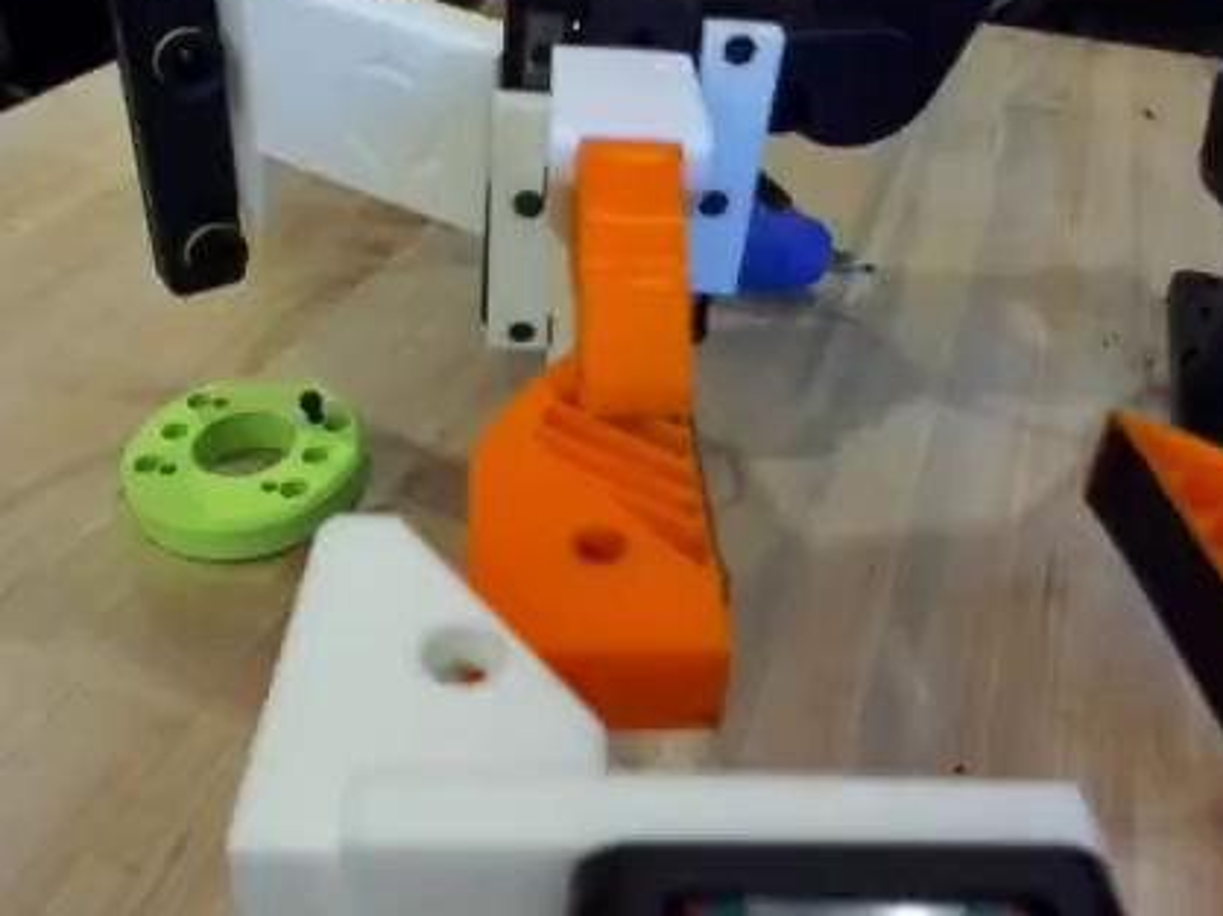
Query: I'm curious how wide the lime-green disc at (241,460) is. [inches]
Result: 3.4 inches
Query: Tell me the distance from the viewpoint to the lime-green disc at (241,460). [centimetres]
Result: 42.2 centimetres
